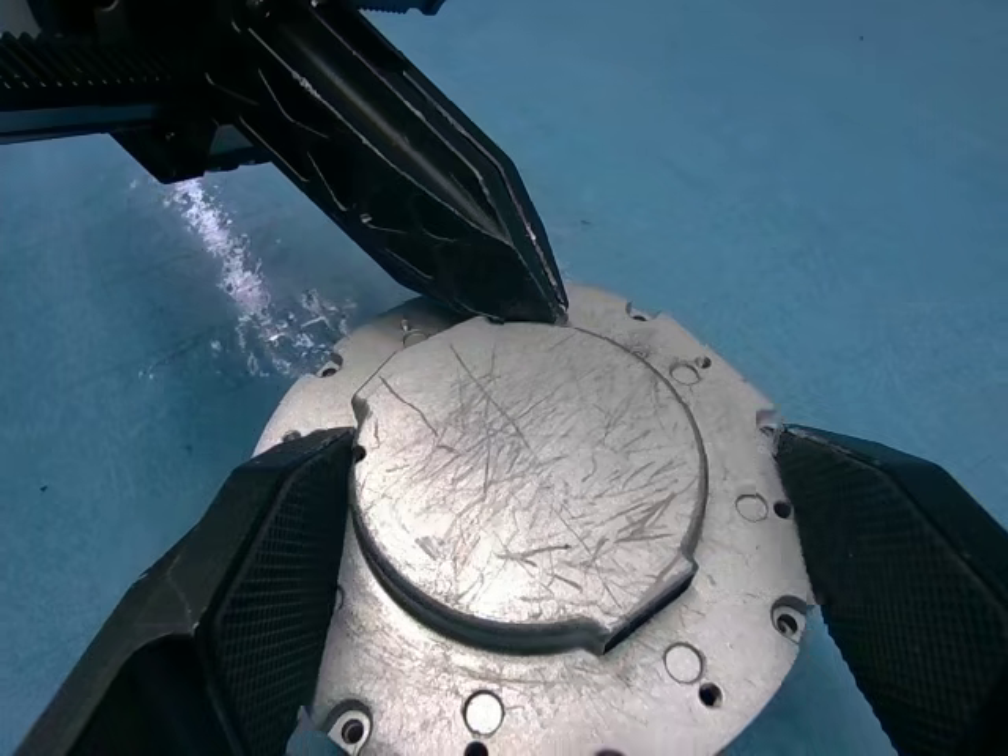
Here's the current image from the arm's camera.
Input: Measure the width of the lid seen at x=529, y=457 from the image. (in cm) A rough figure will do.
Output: 5
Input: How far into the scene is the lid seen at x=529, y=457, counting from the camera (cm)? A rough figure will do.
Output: 10
